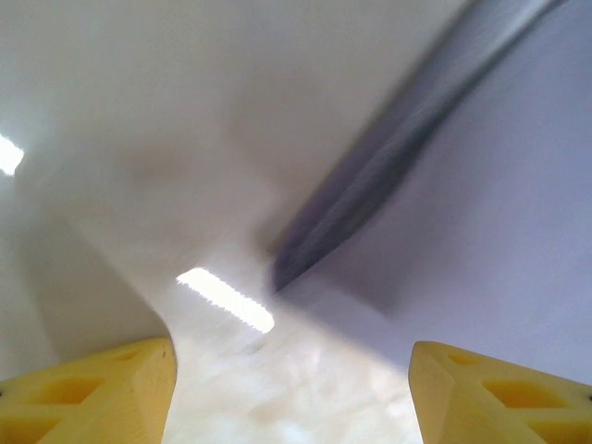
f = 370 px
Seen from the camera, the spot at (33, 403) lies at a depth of 6 cm.
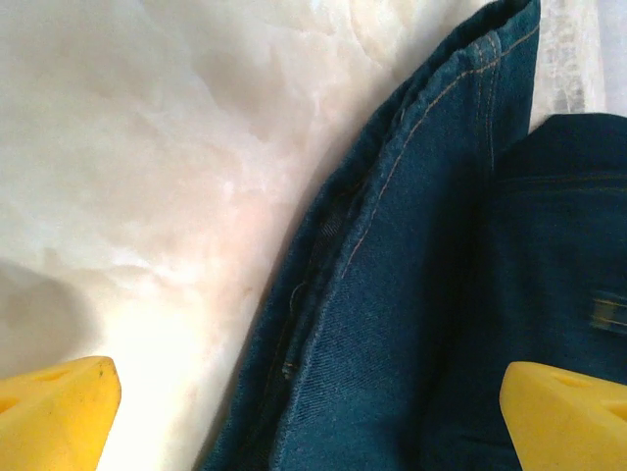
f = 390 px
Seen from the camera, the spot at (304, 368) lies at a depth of 13 cm.
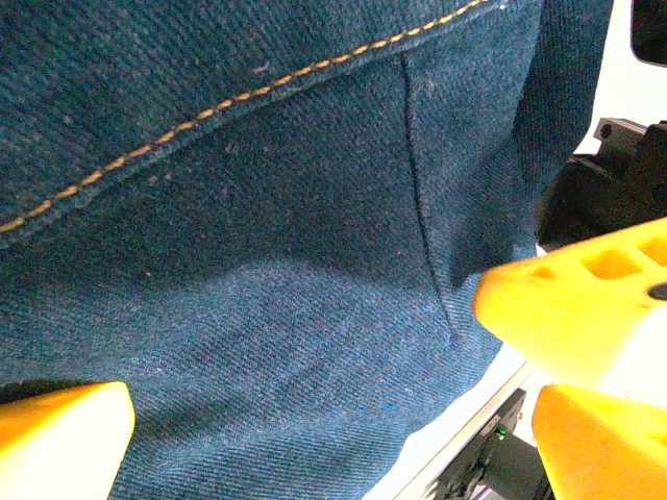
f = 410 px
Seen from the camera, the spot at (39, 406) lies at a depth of 8 cm.
